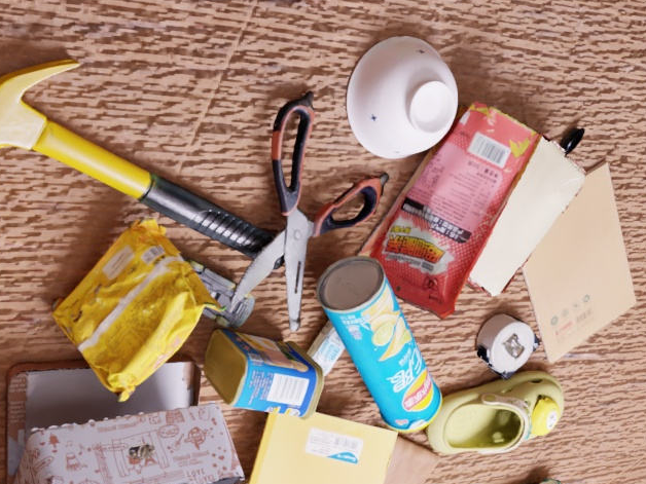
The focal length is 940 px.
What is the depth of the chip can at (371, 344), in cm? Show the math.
Edges: (339, 260), (422, 429)
Physical size parallel to the image plane ≈ 19.2 cm
Size in pixels = sqrt((422 - 339)^2 + (429 - 260)^2) = 188 px
Depth = focal length * physical size / size in pixels = 940 * 19.2 / 188 = 96.0 cm
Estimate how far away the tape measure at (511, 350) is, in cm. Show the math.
Edges: (485, 321), (525, 363)
Physical size parallel to the image plane ≈ 6.8 cm
Size in pixels = sqrt((525 - 485)^2 + (363 - 321)^2) = 58 px
Depth = focal length * physical size / size in pixels = 940 * 6.8 / 58 = 110.2 cm
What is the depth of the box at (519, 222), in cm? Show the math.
Edges: (581, 128), (489, 294)
Physical size parallel to the image plane ≈ 20.1 cm
Size in pixels = sqrt((581 - 489)^2 + (294 - 128)^2) = 190 px
Depth = focal length * physical size / size in pixels = 940 * 20.1 / 190 = 99.4 cm
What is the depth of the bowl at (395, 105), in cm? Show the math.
Edges: (402, 36), (402, 158)
Physical size parallel to the image plane ≈ 11.8 cm
Size in pixels = 158 - 36 = 122 px
Depth = focal length * physical size / size in pixels = 940 * 11.8 / 122 = 90.9 cm
